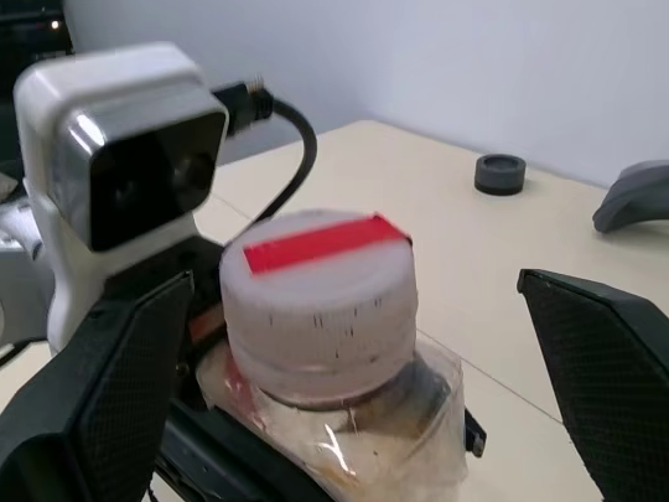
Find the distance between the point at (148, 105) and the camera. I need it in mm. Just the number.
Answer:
117
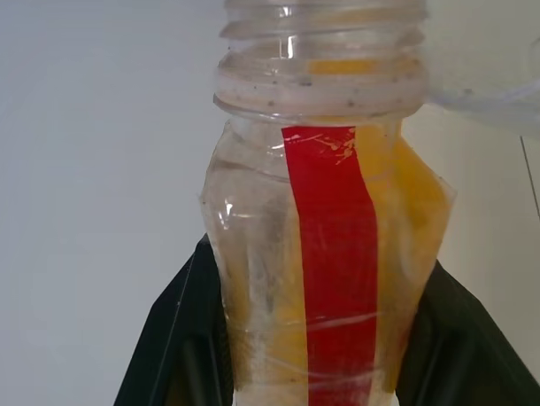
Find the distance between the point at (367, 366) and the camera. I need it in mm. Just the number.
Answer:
66
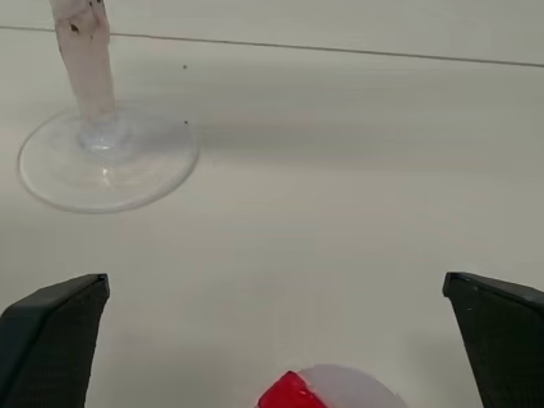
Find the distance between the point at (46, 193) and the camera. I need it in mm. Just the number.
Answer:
196
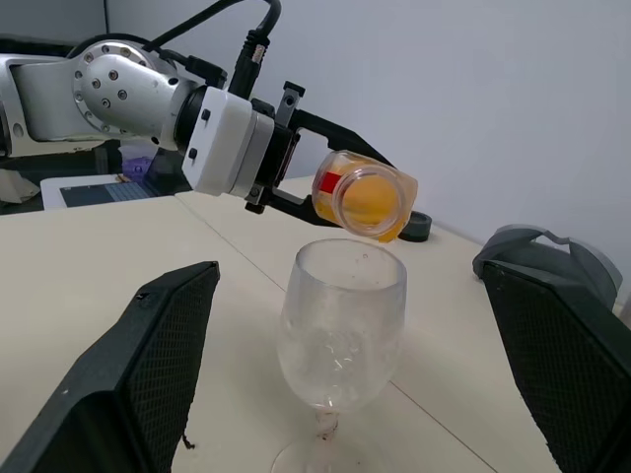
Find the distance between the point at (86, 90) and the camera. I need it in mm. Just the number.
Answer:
232
